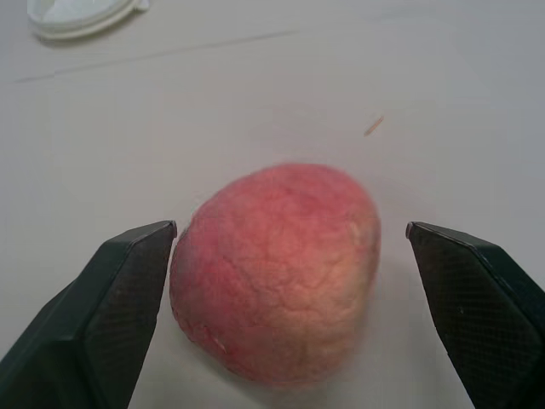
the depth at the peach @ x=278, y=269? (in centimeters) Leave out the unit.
7.2
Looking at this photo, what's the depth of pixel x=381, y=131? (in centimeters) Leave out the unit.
15.6
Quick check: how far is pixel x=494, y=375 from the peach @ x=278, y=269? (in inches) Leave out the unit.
1.8
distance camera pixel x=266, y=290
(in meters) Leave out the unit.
0.071
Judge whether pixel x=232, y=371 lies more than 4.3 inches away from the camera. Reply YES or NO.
NO.
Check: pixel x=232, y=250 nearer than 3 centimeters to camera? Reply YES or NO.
NO.
